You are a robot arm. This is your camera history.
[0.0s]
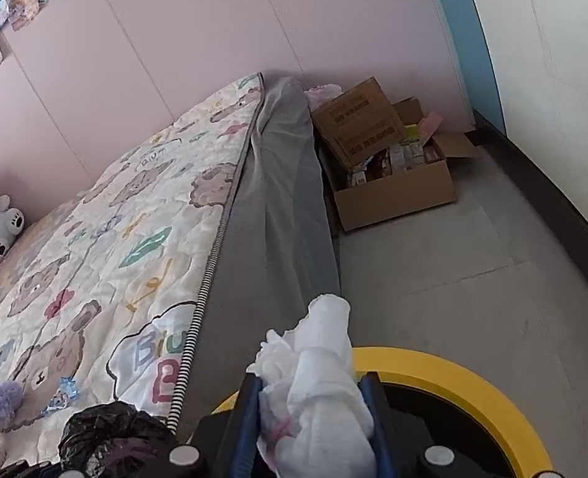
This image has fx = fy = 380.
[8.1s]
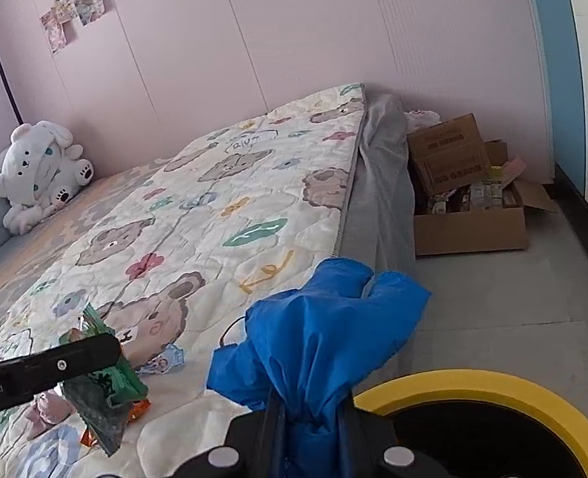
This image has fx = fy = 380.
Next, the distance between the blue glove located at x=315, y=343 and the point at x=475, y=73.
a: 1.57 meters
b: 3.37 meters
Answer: a
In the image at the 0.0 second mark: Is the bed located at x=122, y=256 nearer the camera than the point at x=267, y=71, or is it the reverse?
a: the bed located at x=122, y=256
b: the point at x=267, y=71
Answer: a
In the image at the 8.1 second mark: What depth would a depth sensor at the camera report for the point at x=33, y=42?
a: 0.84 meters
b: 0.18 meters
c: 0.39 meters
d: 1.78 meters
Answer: d
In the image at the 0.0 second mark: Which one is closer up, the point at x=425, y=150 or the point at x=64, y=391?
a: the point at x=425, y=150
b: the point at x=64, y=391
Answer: b
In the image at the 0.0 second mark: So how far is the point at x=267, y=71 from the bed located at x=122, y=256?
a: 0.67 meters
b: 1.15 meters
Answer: b
